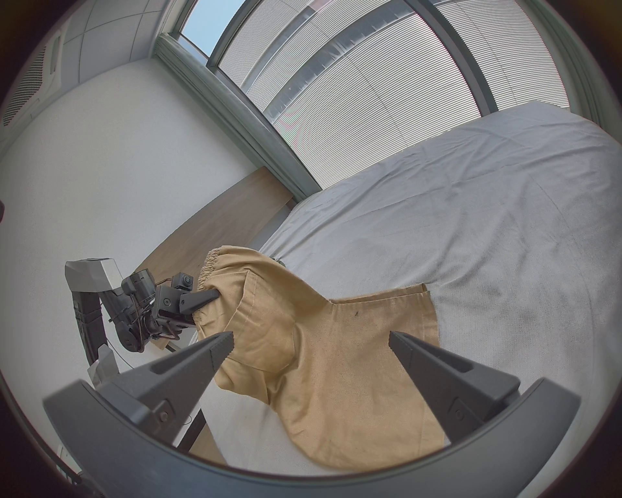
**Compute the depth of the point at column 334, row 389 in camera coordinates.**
21.2 cm.

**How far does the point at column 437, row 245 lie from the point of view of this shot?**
27.4 cm.

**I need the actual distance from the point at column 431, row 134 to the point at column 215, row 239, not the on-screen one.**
155.8 cm.

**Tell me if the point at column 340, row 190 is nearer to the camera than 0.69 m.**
No.

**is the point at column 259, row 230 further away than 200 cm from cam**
No.

